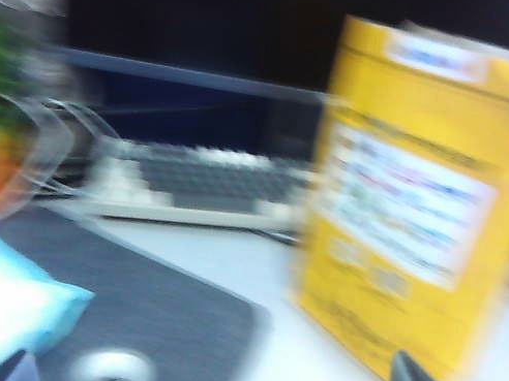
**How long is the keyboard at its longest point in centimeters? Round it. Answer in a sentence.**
I'd put the keyboard at 27 cm.

